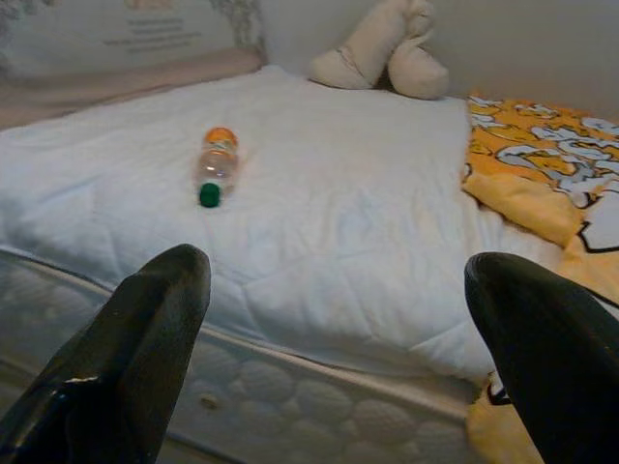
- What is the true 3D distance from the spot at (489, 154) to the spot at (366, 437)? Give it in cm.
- roughly 58.9 centimetres
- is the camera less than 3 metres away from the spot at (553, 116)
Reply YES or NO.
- YES.
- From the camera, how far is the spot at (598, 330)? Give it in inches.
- Somewhere near 2.5 inches.
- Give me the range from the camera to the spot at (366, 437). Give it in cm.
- That's 43.9 centimetres.
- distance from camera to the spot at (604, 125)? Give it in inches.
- Looks like 44.1 inches.
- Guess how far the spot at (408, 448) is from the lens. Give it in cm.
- It's roughly 42.6 centimetres from the lens.
